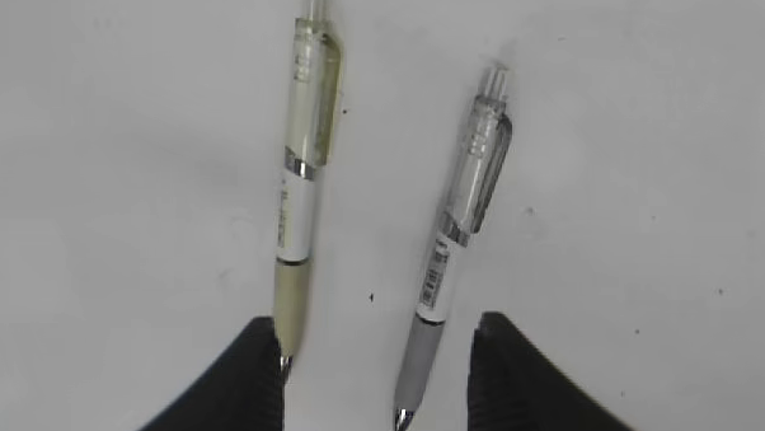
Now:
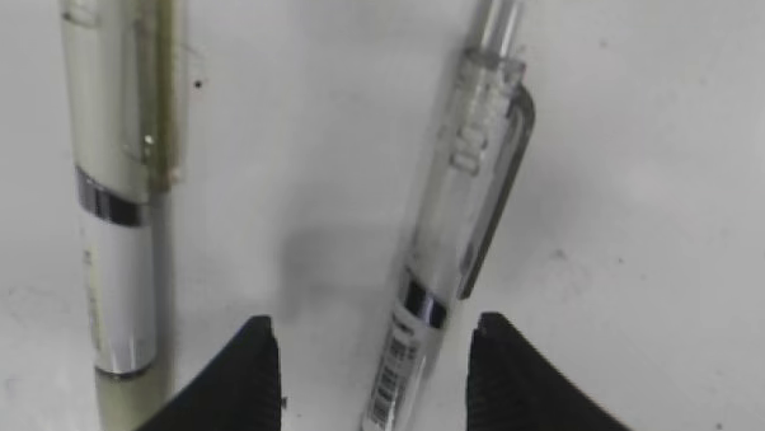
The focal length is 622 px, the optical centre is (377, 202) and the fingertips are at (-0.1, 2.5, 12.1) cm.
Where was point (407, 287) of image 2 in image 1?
[444, 222]
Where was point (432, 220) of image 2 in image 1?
[459, 184]
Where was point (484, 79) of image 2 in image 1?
[485, 110]
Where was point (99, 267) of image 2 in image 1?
[290, 200]
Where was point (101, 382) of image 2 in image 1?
[278, 266]
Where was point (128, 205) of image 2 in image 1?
[310, 169]
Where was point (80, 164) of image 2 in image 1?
[289, 146]
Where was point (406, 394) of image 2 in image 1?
[442, 284]
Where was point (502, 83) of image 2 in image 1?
[493, 112]
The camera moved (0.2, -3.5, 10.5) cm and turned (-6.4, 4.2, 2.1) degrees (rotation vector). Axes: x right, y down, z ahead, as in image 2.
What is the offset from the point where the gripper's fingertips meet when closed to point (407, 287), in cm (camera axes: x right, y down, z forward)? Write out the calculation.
Match in image 1: (444, 222)
Lens distortion: small
With the camera's turn undone = (444, 222) rotated by (6.4, -4.2, -2.1) degrees = (398, 151)
Disparity in y = 151 - 287 = -136 px
Pixels from centre = 151 - 202 = -51 px
Depth = (focal length * move down - pixels from centre * move ahead) / disparity = (622 * (-3.5) - (-51) * 10.5) / (-136) = (-2177 - (-535.5)) / (-136) = -1641.5 / (-136) = 12.1 cm
Right of the camera = (x - centre x) * depth / focal length = (407 - 377) * 12.1 / 622 = 0.6 cm
Down from the camera = (y - centre y) * depth / focal length = (287 - 202) * 12.1 / 622 = 1.7 cm
Offset = (right, down, depth) - fingertips = (0.6, 1.7, 12.1) - (-0.1, 2.5, 12.1) = (0.7, -0.8, 0.0) cm
If I closed now, would that point be between the fingertips? yes
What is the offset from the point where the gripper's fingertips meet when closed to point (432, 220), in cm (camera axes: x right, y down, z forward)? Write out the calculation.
Match in image 1: (459, 184)
Lens distortion: small
With the camera's turn undone = (459, 184) rotated by (6.4, -4.2, -2.1) degrees = (412, 112)
Disparity in y = 112 - 220 = -108 px
Pixels from centre = 112 - 202 = -90 px
Depth = (focal length * move down - pixels from centre * move ahead) / disparity = (622 * (-3.5) - (-90) * 10.5) / (-108) = (-2177 - (-945)) / (-108) = -1232 / (-108) = 11.4 cm
Right of the camera = (x - centre x) * depth / focal length = (432 - 377) * 11.4 / 622 = 1.0 cm
Down from the camera = (y - centre y) * depth / focal length = (220 - 202) * 11.4 / 622 = 0.3 cm
Offset = (right, down, depth) - fingertips = (1.0, 0.3, 11.4) - (-0.1, 2.5, 12.1) = (1.1, -2.2, -0.7) cm
If I closed now, would that point be between the fingertips? no
